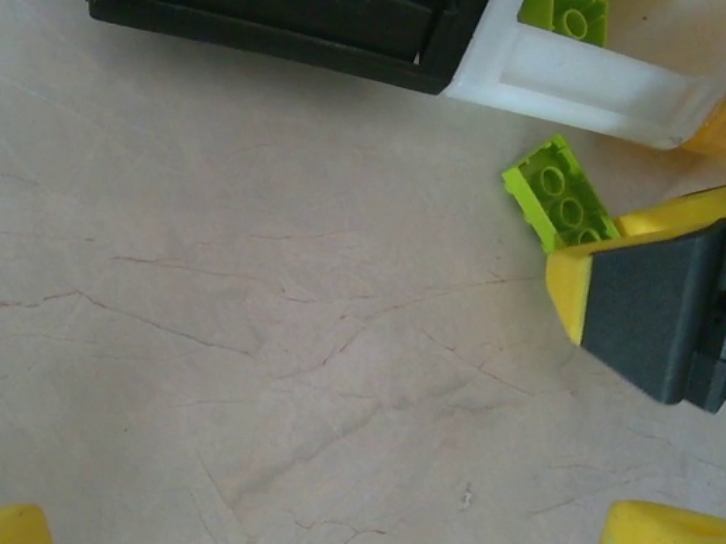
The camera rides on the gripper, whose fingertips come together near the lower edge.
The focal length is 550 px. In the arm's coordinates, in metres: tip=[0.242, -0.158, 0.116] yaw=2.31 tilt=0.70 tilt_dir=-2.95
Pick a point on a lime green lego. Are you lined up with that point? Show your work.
Lime green lego: pixel (550, 188)
Going straight down, the gripper lands at: (204, 466)
Gap right in the image ≈ 0.144 m
Gap up in the image ≈ 0.111 m
Image right, in the arm's axes = (cos(yaw), sin(yaw)) = (cos(2.31), sin(2.31)) = (-0.674, 0.739)
Image up, in the arm's axes = (-sin(yaw), cos(yaw)) = (-0.739, -0.674)
Move = gap right × image right + gap up × image up = 0.144 × (-0.674, 0.739) + 0.111 × (-0.739, -0.674) = (-0.179, 0.032) m
Goal = tip + move = (0.242, -0.158) + (-0.179, 0.032) = (0.063, -0.126) m
Distance to move = √((-0.179)² + 0.032²) = 0.182 m
Lined up (within 0.02 m)? 0.182 ≥ 0.02, so no
